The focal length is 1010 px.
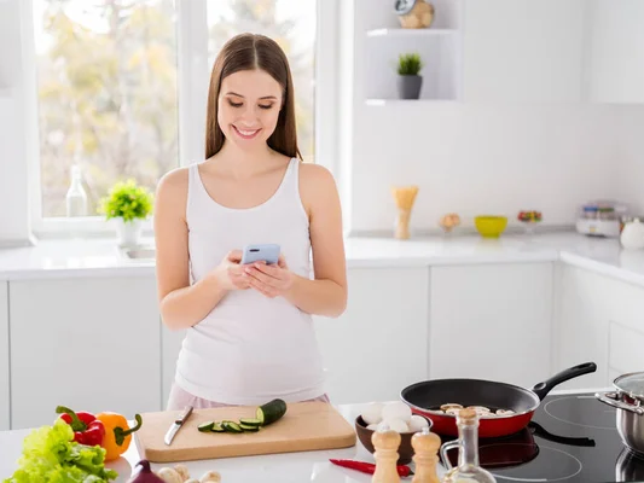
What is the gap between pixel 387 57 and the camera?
4.04 m

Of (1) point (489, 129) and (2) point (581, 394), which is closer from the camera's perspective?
(2) point (581, 394)

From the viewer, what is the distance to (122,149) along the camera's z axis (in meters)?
3.99

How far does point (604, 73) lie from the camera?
3929 mm

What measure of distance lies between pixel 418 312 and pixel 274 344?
149 centimetres

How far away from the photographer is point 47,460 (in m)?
1.34

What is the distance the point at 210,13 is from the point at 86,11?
1.57 feet

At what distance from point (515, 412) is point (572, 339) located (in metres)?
1.95

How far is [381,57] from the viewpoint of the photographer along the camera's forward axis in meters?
4.03

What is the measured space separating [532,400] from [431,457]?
490 millimetres

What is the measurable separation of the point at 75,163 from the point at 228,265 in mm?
2154

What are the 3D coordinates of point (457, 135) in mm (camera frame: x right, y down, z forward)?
(555, -434, 4158)

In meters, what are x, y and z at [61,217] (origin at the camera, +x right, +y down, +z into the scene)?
(-1.03, -0.09, 4.00)

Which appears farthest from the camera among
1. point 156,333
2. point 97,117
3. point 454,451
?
point 97,117

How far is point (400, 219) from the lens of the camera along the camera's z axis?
401cm

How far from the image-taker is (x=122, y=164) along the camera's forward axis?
158 inches

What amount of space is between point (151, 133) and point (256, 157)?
189cm

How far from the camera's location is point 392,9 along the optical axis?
4.01m

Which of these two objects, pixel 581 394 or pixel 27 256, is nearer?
pixel 581 394

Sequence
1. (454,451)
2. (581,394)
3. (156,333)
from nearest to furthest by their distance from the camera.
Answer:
(454,451) → (581,394) → (156,333)

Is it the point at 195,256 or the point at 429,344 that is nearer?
the point at 195,256

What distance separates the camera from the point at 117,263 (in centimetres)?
332

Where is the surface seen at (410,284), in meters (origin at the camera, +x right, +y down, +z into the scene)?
(0.31, 0.15, 3.54)
